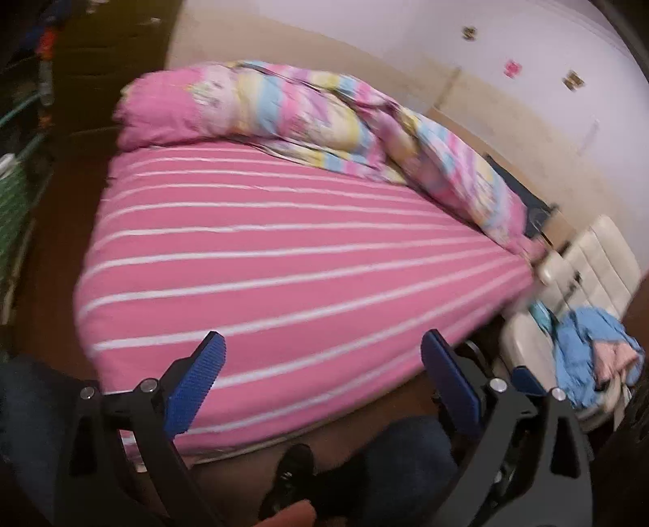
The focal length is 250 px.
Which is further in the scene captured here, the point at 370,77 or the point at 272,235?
the point at 370,77

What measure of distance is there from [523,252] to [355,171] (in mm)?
981

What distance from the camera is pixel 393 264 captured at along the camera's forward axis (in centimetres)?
51.5

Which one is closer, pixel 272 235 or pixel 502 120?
pixel 272 235

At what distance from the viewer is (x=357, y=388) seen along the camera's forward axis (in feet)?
1.176

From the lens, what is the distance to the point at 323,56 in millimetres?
1338

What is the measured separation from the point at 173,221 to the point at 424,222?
68.3cm

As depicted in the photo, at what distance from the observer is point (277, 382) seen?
0.295 meters

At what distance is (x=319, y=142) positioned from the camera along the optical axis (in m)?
0.690

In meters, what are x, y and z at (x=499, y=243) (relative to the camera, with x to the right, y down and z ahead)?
(0.805, -0.098, 0.921)

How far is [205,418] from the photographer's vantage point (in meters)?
0.232

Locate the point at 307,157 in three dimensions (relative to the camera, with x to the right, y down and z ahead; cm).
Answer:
(-4.2, -31.5, 68.4)

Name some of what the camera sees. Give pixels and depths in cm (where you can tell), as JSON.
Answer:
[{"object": "pink striped sheet", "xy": [284, 260], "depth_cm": 41.4}, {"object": "cream office chair", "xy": [567, 304]}, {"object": "rolled pastel duvet", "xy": [325, 114], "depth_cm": 67.5}]

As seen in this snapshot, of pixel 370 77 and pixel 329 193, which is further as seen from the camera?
pixel 370 77

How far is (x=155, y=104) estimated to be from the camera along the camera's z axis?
443 mm

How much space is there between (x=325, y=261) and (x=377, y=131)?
0.566 m

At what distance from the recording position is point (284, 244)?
43.8 centimetres

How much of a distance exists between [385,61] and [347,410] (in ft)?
7.538
